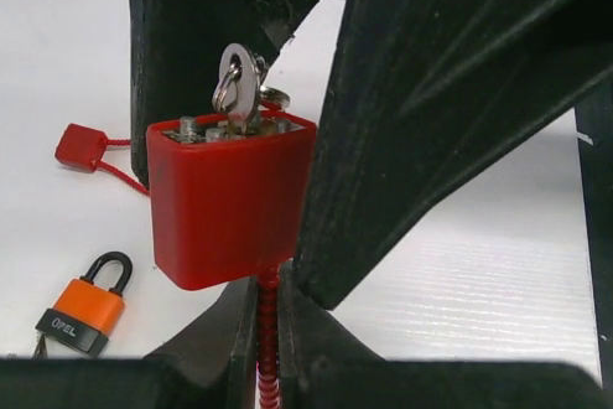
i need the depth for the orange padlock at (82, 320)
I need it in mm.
315 mm.
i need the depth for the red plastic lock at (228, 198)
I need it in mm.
90 mm.
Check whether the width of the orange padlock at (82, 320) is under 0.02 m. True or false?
false
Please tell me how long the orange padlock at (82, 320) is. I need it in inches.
It's 2.8 in long.
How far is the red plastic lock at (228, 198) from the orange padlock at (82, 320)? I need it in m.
approx 0.266 m
